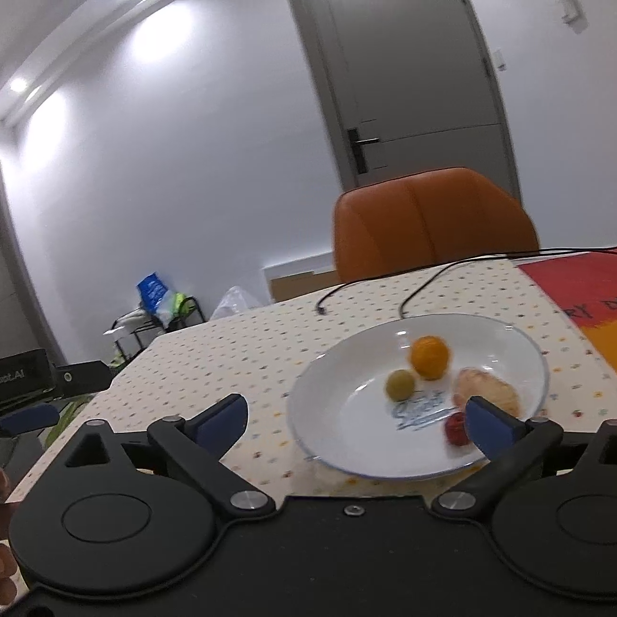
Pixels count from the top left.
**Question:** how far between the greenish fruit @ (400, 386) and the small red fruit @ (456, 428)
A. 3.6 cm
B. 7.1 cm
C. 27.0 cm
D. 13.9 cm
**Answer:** B

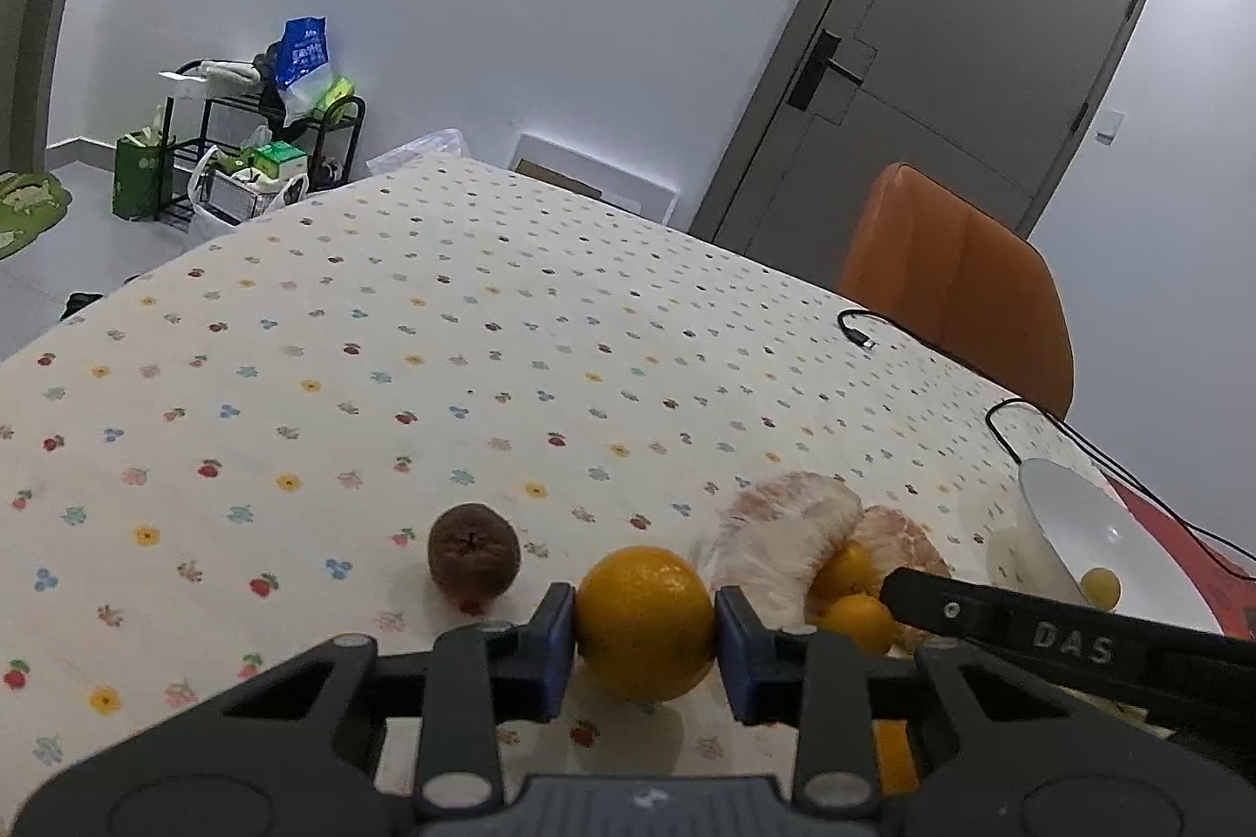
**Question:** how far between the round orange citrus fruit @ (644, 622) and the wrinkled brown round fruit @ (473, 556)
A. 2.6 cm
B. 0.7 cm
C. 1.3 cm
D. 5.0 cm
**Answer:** D

